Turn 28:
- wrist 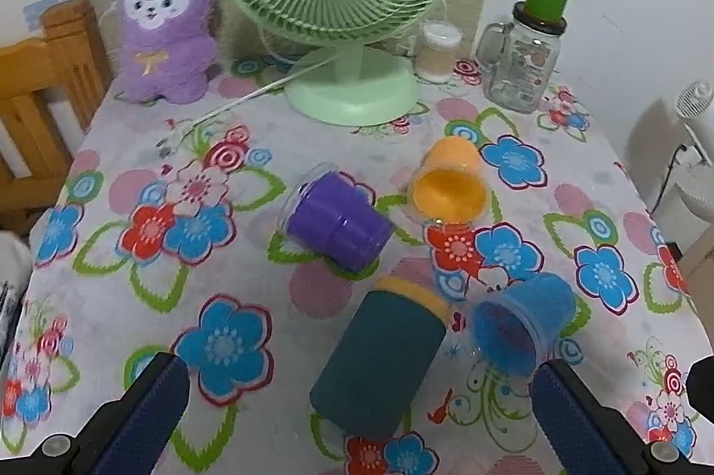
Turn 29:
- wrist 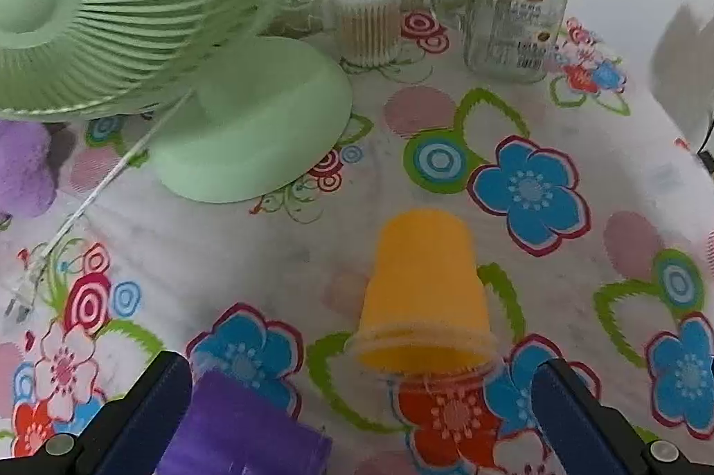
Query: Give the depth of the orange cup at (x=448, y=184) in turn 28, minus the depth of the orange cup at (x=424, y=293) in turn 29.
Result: 212 millimetres
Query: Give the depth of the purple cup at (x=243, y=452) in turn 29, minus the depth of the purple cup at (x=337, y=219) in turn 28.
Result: -171 millimetres
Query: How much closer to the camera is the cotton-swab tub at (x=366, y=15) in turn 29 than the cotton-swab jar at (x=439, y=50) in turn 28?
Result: 219 millimetres
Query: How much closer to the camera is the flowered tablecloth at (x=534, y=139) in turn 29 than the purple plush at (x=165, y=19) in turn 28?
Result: 124 millimetres
